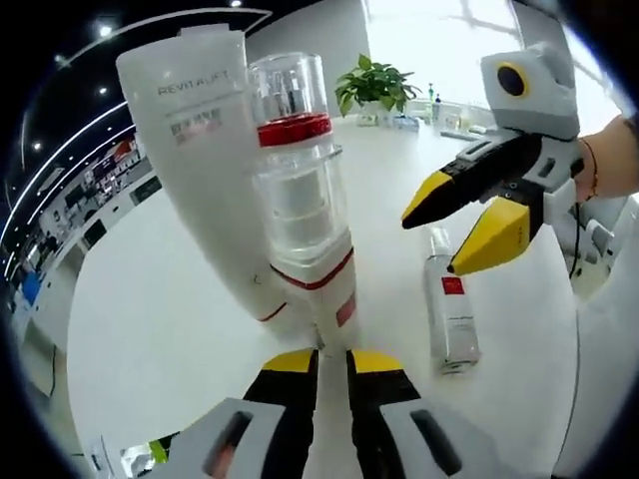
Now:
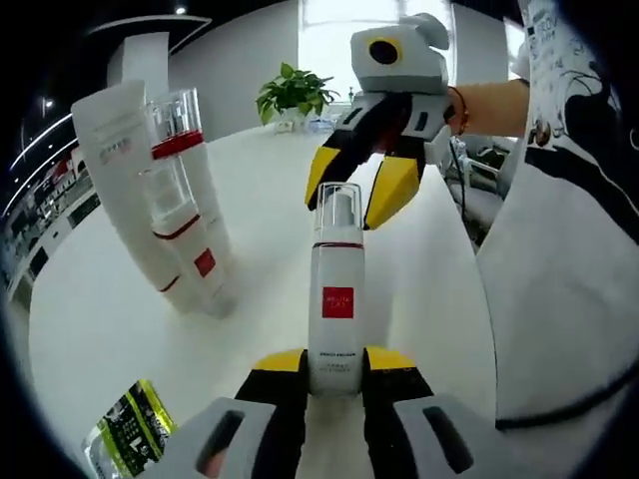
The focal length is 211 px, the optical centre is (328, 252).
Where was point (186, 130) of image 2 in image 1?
[307, 111]
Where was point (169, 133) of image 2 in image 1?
[282, 112]
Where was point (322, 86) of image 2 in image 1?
[404, 81]
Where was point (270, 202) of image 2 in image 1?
[377, 206]
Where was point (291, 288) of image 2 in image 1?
[419, 325]
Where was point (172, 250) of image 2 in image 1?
[302, 293]
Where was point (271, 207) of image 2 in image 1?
[379, 213]
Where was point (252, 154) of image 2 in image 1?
[338, 146]
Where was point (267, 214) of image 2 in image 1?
[376, 221]
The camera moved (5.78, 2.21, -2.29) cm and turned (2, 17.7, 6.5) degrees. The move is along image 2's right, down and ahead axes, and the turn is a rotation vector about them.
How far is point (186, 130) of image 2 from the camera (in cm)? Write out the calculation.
In image 1: (307, 111)
Lens distortion: too large to triangulate
Depth ≈ 10.9 cm
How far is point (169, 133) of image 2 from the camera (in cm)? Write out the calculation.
In image 1: (282, 112)
Lens distortion: too large to triangulate
Depth ≈ 9.9 cm
